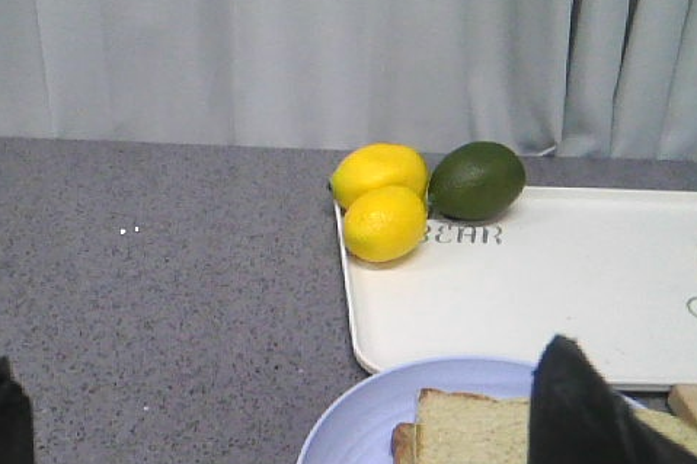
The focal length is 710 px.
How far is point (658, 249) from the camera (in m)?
0.61
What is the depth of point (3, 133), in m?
0.73
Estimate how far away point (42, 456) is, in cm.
39.1
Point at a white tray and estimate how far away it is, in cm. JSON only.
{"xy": [597, 266], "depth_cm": 58.0}
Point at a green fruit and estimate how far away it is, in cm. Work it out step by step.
Pixel: (478, 179)
Endpoints: (431, 180), (524, 180)
Size in pixels = 524 - 431 = 93 px
Actual size ≈ 7.7 cm
Depth = focal length * actual size / size in pixels = 710 * 7.7 / 93 = 58.8 cm
